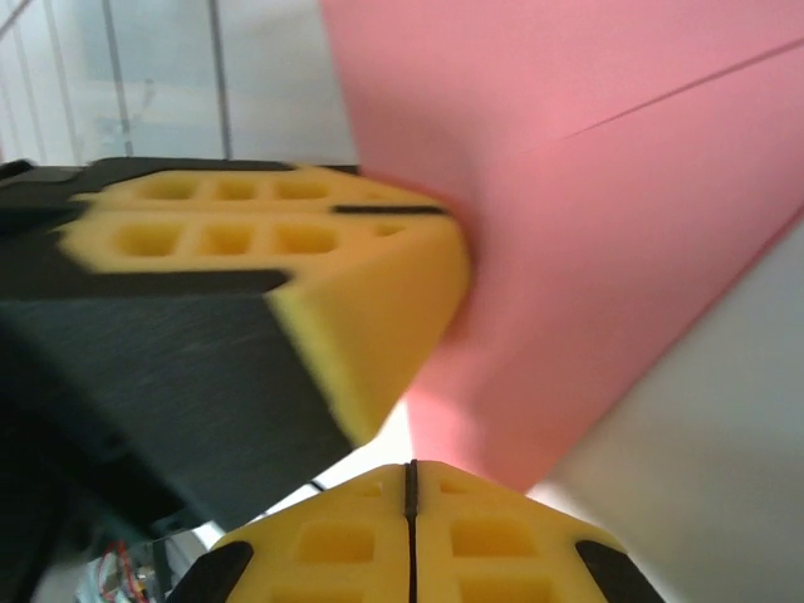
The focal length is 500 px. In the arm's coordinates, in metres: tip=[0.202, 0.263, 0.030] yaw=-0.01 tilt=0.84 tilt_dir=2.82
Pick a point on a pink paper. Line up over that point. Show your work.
Pink paper: at (612, 229)
Spot straight below the gripper: (483, 448)
Gap right in the picture ≈ 0.025 m
Gap up in the picture ≈ 0.048 m
Picture right, in the arm's axes = (cos(yaw), sin(yaw)) = (cos(-0.01), sin(-0.01)) = (1.000, -0.010)
Picture up, in the arm's axes = (-sin(yaw), cos(yaw)) = (0.010, 1.000)
Move = gap right × picture right + gap up × picture up = 0.025 × (1.000, -0.010) + 0.048 × (0.010, 1.000) = (0.025, 0.048) m
New position = tip + move = (0.202, 0.263) + (0.025, 0.048) = (0.227, 0.311) m
Length of the move = √(0.025² + 0.048²) = 0.054 m
Lined up before moving (within 0.02 m)? 0.054 ≥ 0.02, so no
